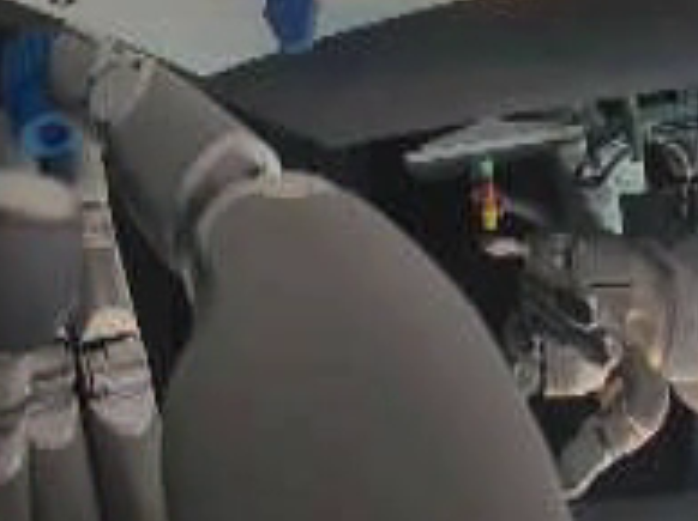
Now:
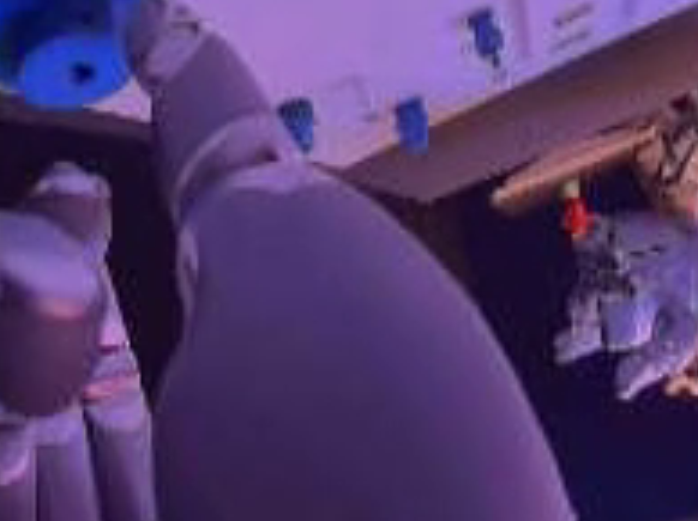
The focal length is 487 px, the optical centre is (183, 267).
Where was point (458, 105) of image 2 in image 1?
[383, 11]
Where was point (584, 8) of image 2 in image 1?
out of view
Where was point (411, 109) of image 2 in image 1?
out of view
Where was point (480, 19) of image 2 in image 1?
out of view
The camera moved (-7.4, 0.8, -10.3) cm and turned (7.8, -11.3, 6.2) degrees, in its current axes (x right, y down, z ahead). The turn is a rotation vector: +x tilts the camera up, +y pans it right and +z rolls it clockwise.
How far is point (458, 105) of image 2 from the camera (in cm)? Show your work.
In image 1: (383, 11)
Lens distortion: too large to triangulate
Depth by eye ≈ 30.8 cm
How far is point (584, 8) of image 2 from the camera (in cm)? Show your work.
In image 1: out of view, so can't triangulate
Depth by eye ≈ 17.8 cm
